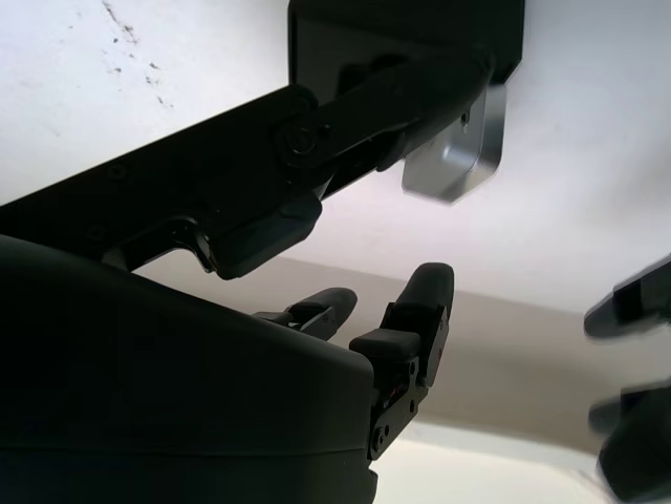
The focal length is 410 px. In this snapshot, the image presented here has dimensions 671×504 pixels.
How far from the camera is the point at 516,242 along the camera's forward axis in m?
0.382

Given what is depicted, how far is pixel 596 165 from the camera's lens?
0.819ft

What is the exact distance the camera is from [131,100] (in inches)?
11.02

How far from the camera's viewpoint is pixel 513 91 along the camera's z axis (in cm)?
20.3

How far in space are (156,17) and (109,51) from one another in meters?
0.057

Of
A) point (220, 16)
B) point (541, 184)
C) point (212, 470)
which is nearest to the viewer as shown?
point (212, 470)

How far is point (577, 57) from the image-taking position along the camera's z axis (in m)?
0.177

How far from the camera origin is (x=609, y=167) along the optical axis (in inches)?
9.84

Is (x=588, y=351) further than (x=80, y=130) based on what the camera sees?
Yes

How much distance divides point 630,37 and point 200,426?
206mm

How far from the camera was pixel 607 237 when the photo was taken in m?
0.343

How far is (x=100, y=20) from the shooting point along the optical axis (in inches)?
8.29

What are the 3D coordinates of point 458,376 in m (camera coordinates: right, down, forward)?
(0.195, 0.210, 0.700)

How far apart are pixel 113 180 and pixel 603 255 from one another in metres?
0.417

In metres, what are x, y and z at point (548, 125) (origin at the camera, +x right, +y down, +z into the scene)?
(0.111, -0.069, 0.222)

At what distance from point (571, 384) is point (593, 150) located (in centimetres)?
59.9

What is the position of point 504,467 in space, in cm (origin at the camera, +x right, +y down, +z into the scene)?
(25.2, 33.7, 64.2)

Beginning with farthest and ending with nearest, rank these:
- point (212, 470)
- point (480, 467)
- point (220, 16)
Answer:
point (480, 467), point (220, 16), point (212, 470)

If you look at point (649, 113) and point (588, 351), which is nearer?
point (649, 113)

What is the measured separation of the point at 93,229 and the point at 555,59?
193 mm

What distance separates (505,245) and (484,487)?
476 mm

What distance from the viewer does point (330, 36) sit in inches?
5.75

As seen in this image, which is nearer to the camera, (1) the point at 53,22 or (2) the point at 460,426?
(1) the point at 53,22
